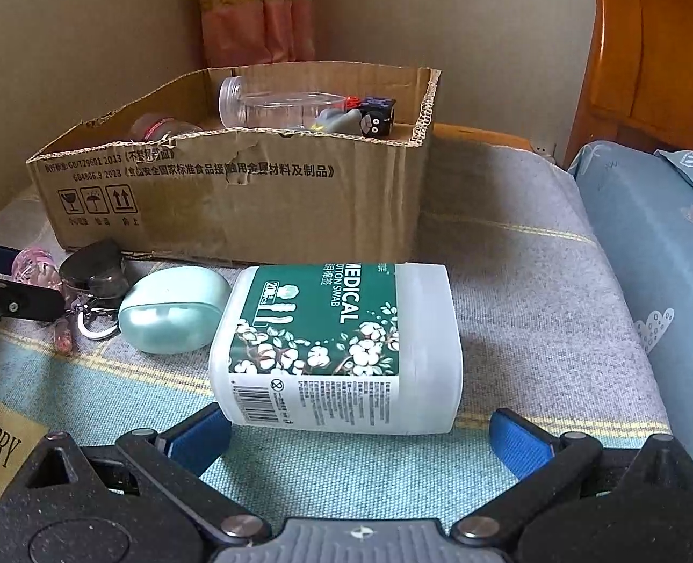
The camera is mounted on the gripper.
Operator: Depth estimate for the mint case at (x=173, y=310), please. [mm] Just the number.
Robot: 167
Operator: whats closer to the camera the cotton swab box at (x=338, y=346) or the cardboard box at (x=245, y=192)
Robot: cotton swab box
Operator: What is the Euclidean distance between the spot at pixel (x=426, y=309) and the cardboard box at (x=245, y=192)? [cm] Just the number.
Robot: 10.5
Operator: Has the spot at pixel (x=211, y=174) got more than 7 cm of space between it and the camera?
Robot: yes
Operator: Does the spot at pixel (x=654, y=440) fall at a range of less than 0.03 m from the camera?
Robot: no
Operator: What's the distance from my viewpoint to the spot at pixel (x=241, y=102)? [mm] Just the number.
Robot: 335
